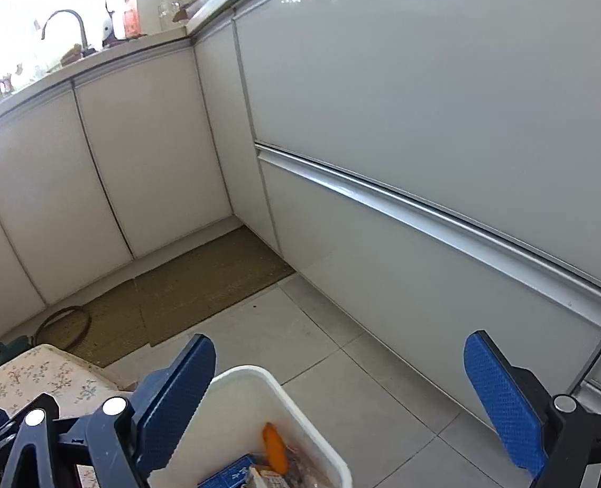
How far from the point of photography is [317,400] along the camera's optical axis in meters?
0.606

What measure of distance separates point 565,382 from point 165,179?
1.118 m

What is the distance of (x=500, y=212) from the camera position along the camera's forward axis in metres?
0.265

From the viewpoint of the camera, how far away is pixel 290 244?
2.595ft

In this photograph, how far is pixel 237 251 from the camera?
44.32 inches

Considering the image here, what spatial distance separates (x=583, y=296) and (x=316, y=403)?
20.88 inches

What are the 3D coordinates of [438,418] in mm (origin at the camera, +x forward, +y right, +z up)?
(510, 252, -331)

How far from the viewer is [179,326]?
2.828 feet

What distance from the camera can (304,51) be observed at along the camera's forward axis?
42.1 cm

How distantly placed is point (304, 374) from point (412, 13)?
2.193 feet

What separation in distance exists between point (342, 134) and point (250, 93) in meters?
0.311

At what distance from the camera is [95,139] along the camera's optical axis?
82.5 centimetres

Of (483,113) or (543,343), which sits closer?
(483,113)

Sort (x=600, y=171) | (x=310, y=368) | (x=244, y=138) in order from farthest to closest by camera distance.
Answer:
(x=244, y=138) > (x=310, y=368) > (x=600, y=171)

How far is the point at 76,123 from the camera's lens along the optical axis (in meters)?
0.770

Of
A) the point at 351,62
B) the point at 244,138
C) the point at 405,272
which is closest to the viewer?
the point at 351,62

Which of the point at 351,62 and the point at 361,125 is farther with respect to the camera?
the point at 361,125

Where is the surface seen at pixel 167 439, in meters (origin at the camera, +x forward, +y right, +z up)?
(0.072, -0.038, -0.052)

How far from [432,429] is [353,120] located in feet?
1.777

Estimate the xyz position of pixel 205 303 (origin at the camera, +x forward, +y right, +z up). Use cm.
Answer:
(92.7, -28.4, -17.3)

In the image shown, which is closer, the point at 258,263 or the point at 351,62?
the point at 351,62

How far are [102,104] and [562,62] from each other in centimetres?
106.3

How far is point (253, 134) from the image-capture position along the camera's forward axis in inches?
27.94
